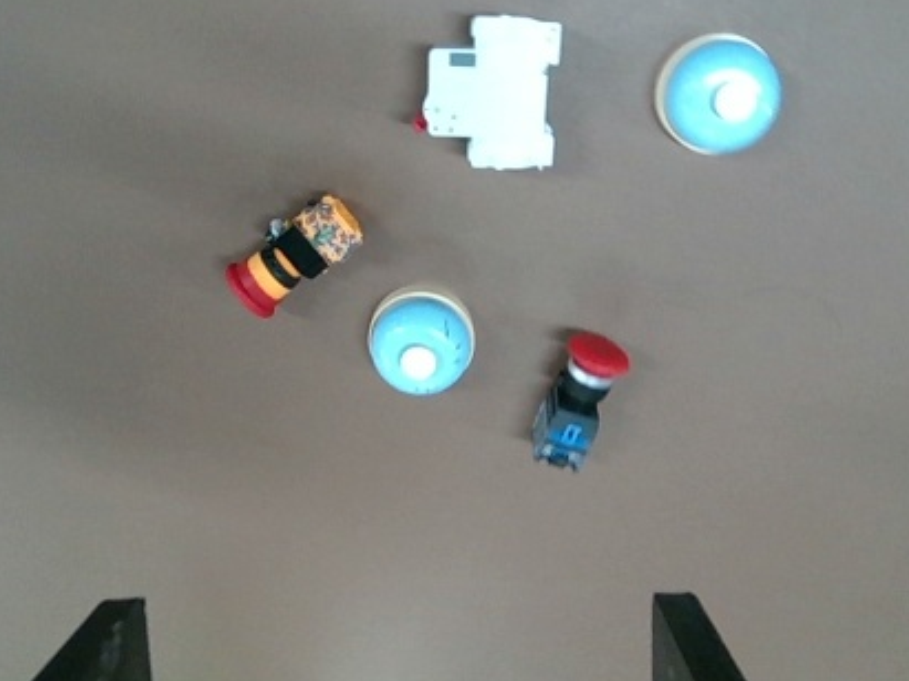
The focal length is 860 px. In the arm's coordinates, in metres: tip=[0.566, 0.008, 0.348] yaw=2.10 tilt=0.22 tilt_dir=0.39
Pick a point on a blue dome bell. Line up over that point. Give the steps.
Blue dome bell: pixel (423, 341)
Spot straight below the gripper: (450, 202)
Gap right in the image ~ -0.014 m
Gap up in the image ~ -0.072 m
Image right, in the arm's axes = (cos(yaw), sin(yaw)) = (cos(2.10), sin(2.10)) = (-0.505, 0.863)
Image up, in the arm's axes = (-sin(yaw), cos(yaw)) = (-0.863, -0.505)
Move = gap right * image right + gap up * image up = -0.014 * (-0.505, 0.863) + (-0.072) * (-0.863, -0.505) = (0.069, 0.024) m
New position = tip + move = (0.566, 0.008) + (0.069, 0.024) = (0.635, 0.032) m
Length of the move = sqrt(0.069**2 + 0.024**2) = 0.073 m
Lined up to begin with (within 0.02 m)? 0.073 >= 0.02, so no
